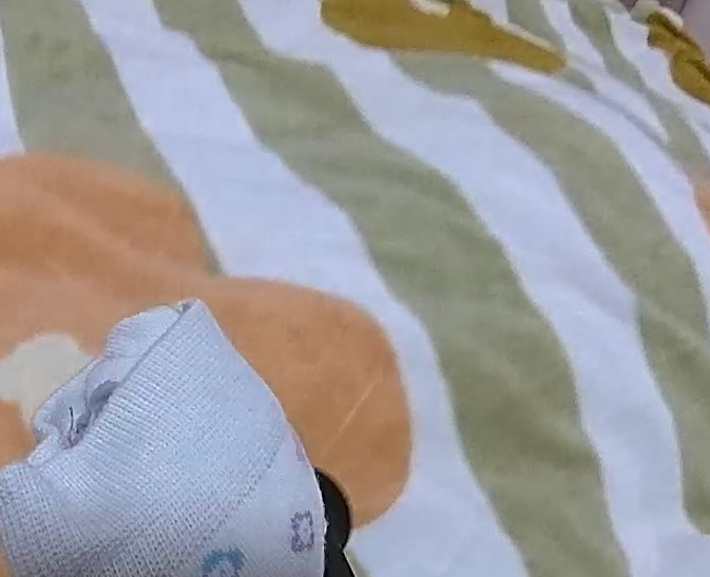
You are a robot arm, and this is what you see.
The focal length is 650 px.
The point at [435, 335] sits 29.2 centimetres from the camera.
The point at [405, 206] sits 33.9 centimetres from the camera.
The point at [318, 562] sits 9.6 centimetres from the camera.
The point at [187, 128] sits 37.3 centimetres from the camera.
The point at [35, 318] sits 24.0 centimetres from the camera.
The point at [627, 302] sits 34.7 centimetres from the camera.
